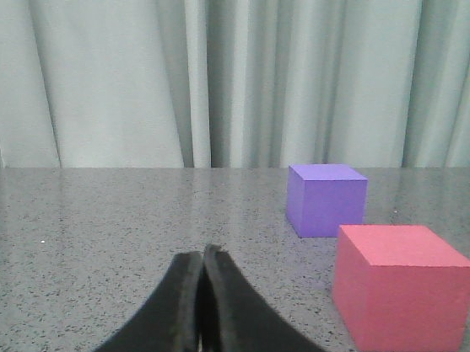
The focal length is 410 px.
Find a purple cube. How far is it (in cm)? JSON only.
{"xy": [326, 195], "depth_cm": 39.8}
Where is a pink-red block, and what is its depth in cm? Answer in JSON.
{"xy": [401, 285], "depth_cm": 23.9}
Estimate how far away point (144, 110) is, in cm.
64.5
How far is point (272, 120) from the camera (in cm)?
69.5
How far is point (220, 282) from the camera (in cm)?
9.7
